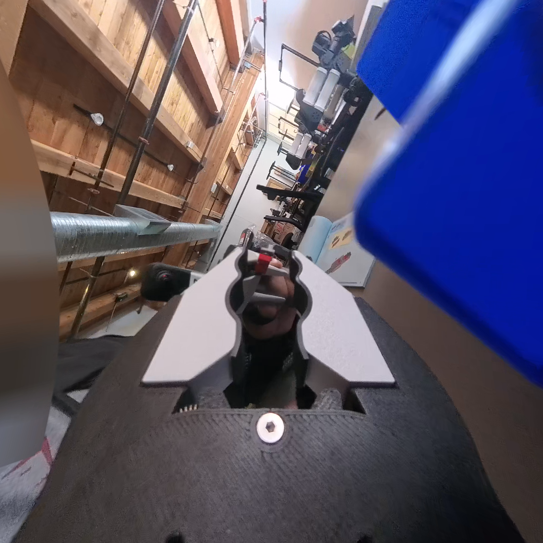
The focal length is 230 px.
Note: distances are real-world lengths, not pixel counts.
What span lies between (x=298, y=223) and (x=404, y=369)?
317.8 centimetres

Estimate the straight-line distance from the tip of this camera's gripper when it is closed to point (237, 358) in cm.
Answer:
9.2

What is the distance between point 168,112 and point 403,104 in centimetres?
454.7

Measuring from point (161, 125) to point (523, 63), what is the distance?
4703 millimetres

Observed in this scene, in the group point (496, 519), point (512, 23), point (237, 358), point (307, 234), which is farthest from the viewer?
point (307, 234)

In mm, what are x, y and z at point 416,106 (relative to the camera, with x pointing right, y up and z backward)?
(108, 123, -170)

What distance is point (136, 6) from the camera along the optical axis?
2649 mm

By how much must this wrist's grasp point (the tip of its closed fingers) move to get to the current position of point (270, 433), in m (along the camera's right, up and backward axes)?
(0.001, -0.053, 0.099)

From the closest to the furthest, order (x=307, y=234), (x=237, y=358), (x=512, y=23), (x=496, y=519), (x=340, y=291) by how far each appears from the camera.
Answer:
(x=512, y=23) → (x=496, y=519) → (x=237, y=358) → (x=340, y=291) → (x=307, y=234)

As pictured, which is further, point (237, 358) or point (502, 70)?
point (237, 358)

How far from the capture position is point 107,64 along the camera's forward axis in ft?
7.739

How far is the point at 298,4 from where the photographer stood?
3.696 m

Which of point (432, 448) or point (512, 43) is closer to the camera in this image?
point (512, 43)

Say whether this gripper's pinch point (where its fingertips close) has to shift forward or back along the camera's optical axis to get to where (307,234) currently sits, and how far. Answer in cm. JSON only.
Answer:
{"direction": "forward", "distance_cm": 28.0}

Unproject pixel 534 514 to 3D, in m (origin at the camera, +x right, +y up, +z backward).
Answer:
(0.082, -0.076, -0.071)

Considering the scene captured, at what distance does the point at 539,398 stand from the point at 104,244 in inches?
124.26

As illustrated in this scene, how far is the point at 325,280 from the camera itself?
0.105m

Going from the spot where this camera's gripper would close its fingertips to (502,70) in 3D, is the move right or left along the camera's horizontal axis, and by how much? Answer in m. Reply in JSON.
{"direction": "right", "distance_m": 0.024}

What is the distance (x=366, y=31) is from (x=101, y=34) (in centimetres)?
253.5

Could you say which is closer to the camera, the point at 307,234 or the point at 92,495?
the point at 92,495

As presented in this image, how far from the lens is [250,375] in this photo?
36.3cm

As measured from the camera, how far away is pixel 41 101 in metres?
2.223

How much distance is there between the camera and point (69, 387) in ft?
0.828

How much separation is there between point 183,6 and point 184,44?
58.2 centimetres

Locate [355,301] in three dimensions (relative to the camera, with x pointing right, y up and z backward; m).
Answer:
(0.034, -0.012, -0.093)

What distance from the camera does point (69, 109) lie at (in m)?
2.498

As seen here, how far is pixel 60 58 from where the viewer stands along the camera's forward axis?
2.201m
